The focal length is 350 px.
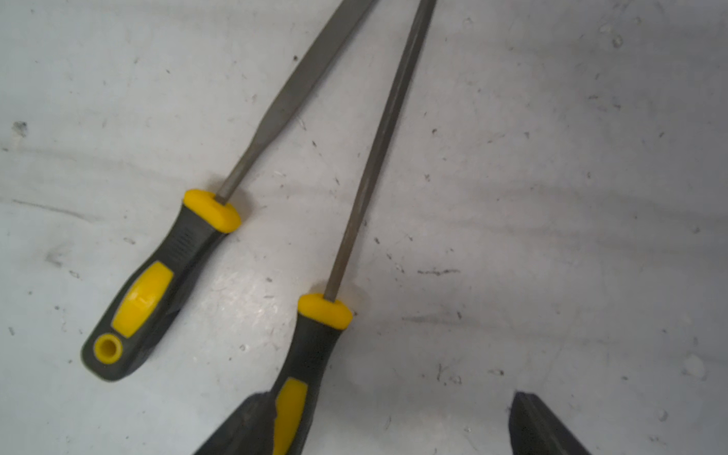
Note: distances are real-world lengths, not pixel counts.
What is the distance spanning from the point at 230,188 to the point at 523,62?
100 mm

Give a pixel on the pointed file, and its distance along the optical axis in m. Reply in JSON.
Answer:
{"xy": [313, 351], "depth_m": 0.105}

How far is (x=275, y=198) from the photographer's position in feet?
0.380

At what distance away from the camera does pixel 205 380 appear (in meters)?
0.122

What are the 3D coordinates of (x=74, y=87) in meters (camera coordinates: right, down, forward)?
(-0.093, -0.043, 0.119)

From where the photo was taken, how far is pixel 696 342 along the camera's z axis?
0.106 metres

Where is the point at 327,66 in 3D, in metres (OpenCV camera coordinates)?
(-0.011, -0.048, 0.110)

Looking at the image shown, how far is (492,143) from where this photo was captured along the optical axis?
0.354ft

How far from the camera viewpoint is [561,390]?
0.365 ft

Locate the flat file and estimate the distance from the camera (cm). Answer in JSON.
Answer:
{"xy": [152, 292], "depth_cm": 10.8}

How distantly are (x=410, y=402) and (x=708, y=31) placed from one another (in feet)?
0.487

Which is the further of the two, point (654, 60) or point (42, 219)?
point (42, 219)

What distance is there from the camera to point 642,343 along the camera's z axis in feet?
0.353

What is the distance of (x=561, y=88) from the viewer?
0.105m

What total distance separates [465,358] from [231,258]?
83 millimetres

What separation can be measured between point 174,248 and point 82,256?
0.039 metres

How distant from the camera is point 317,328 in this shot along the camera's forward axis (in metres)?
0.105
